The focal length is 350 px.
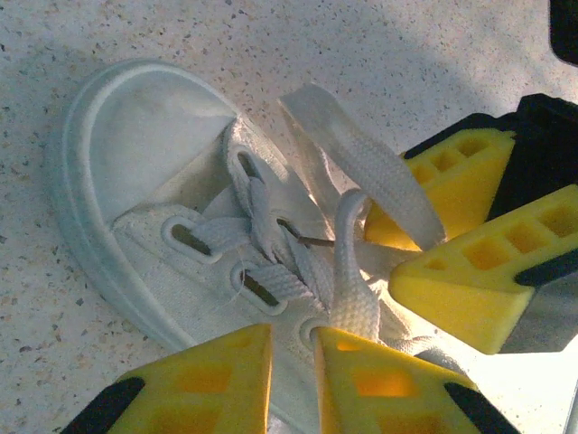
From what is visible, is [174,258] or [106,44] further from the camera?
[106,44]

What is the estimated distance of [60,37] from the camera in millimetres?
163

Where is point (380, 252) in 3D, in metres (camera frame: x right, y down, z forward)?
(0.032, 0.013, 0.124)

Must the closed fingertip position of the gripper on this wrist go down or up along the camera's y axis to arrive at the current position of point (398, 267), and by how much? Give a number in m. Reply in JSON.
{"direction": "up", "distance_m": 0.018}

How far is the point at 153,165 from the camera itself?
12.8 centimetres

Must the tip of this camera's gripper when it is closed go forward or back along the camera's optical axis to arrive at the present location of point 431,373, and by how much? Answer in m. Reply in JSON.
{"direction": "back", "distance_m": 0.027}

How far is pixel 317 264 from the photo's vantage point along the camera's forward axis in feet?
0.451

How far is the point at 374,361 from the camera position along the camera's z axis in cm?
7.0

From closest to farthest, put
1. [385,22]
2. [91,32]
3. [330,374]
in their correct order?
[330,374]
[91,32]
[385,22]

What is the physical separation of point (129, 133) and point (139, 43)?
8.3 cm

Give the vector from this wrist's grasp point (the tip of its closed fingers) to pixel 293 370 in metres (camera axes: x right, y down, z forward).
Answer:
(0.001, 0.025, 0.041)

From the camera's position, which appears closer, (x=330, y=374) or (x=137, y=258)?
(x=330, y=374)

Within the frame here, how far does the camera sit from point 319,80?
0.234 m

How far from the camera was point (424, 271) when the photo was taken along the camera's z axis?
109 millimetres

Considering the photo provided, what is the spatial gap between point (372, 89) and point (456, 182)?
0.148 m

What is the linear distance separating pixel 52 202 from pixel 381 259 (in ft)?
0.466

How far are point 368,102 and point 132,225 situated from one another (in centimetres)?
19.1

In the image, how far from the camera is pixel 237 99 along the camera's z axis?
0.203 meters

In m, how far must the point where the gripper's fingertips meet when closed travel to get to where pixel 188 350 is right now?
0.030

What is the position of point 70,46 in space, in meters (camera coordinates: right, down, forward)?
(-0.103, -0.081, 0.165)

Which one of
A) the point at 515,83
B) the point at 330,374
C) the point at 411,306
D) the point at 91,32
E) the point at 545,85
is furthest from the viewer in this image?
the point at 545,85

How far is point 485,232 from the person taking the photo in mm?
109

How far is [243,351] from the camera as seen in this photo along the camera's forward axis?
0.075 m

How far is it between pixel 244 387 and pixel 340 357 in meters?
0.021

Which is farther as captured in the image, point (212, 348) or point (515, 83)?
point (515, 83)

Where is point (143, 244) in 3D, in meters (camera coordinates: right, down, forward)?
(-0.053, 0.010, 0.128)
